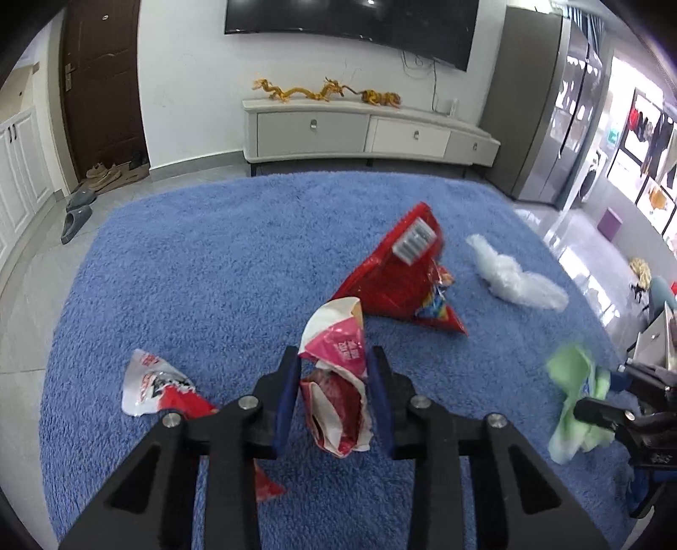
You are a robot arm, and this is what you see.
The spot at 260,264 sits 202 millimeters from the camera.
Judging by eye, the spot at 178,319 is 160 millimeters from the camera.
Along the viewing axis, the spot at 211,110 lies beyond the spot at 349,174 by 756 millimeters.
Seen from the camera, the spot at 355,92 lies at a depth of 1226 millimeters.
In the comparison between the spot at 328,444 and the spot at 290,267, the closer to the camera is the spot at 328,444.
